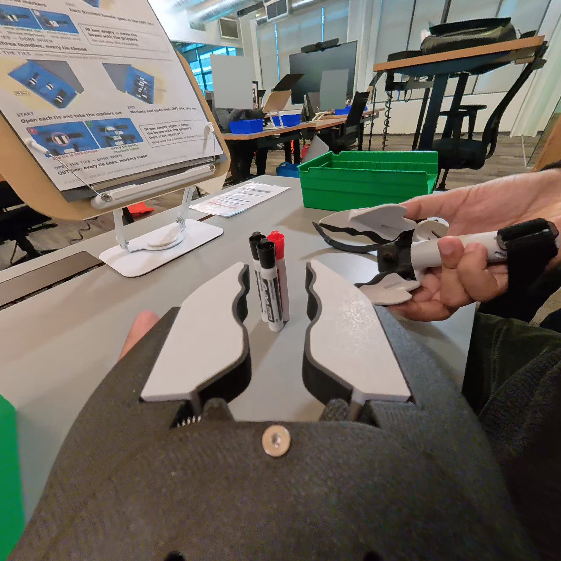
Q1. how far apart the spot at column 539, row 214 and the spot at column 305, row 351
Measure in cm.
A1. The distance is about 22.0 centimetres.

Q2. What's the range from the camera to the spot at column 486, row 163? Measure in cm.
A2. Estimated at 342.7 centimetres.

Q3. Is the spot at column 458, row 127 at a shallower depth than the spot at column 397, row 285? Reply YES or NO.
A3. NO.

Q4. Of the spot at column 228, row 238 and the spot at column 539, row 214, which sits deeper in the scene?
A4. My answer is the spot at column 228, row 238.

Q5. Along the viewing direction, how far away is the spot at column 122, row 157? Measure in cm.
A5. It's 35.0 centimetres away.

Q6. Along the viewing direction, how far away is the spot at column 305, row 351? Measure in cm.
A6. 7.5 centimetres, roughly.

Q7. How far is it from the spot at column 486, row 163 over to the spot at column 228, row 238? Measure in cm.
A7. roughly 456.1 centimetres

